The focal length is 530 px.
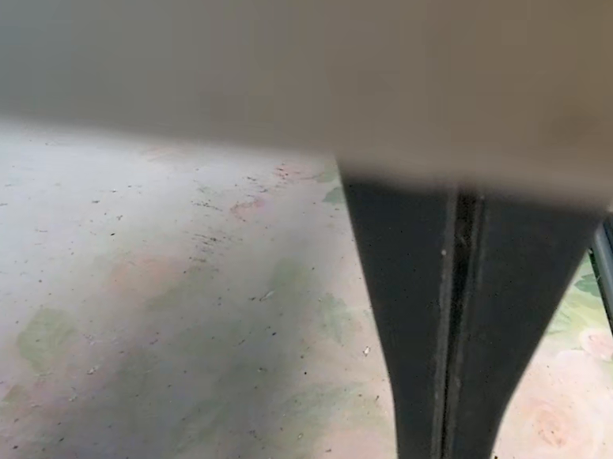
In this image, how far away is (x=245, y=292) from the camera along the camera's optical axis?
0.362m

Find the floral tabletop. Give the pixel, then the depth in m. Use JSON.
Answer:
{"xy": [20, 373], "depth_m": 0.329}

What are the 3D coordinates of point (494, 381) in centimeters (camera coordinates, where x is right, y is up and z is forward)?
(2.7, -2.0, 7.2)

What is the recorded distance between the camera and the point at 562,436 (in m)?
0.249

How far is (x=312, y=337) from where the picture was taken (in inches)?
12.75

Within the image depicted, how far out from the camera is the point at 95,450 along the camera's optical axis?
284 mm

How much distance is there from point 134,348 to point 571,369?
25.1 cm

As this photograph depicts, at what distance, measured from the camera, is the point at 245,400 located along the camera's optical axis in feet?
0.965

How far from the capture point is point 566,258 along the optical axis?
0.066m

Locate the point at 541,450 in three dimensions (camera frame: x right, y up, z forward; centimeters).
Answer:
(11.7, -10.4, 24.5)

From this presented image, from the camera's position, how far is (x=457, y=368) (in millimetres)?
71

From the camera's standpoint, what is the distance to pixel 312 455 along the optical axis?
26.3 cm
